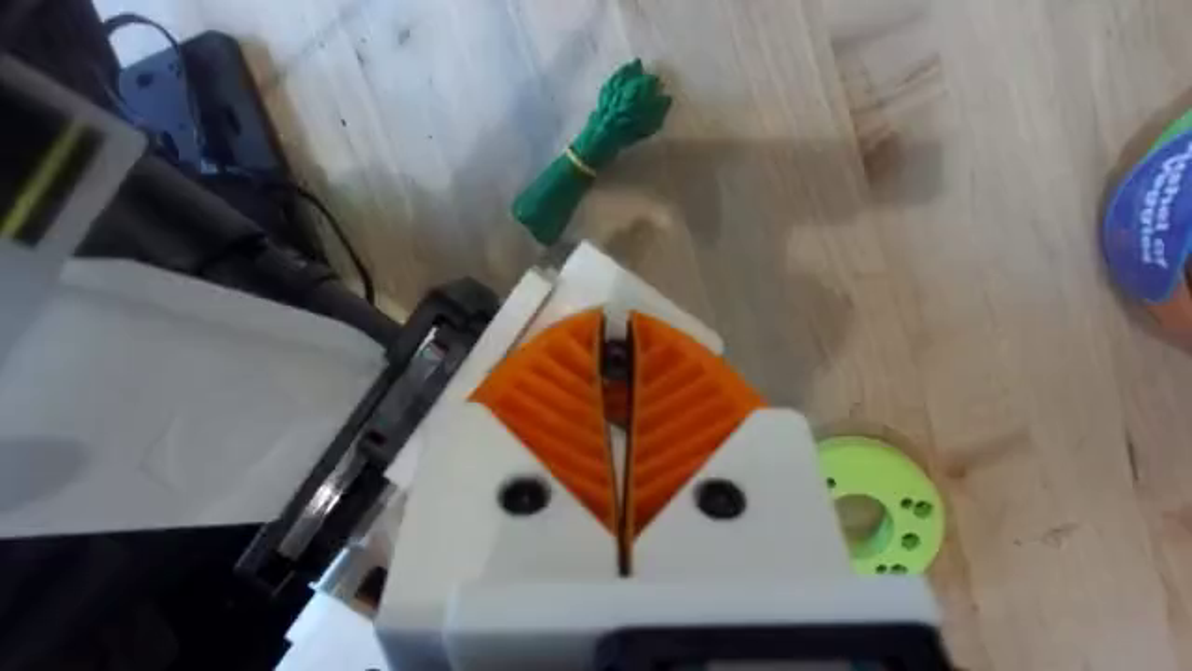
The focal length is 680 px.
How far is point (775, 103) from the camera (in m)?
0.341
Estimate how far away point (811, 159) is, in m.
0.345
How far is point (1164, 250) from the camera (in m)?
0.276
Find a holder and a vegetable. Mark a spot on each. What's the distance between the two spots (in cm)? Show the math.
Holder: at (397, 405), depth ≈ 18.5 cm
Vegetable: at (595, 138), depth ≈ 33.4 cm
Difference in the image plane ≈ 12.5 cm
Depth difference = 33.4 - 18.5 = 14.9 cm
Distance = sqrt(difference in the image plane^2 + depth difference^2) = sqrt(12.5^2 + 14.9^2) = 19.4 cm
